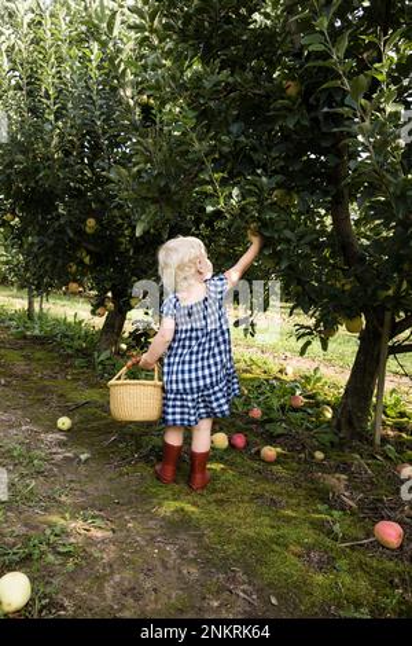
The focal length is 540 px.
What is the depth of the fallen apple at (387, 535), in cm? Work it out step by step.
Edges: (373, 533), (404, 533)
Real size ≈ 13.1 cm
Size in the image = 404 − 373 = 31 px
Depth = focal length × real size ÷ size in the image = 540 × 13.1 ÷ 31 = 228.2 cm
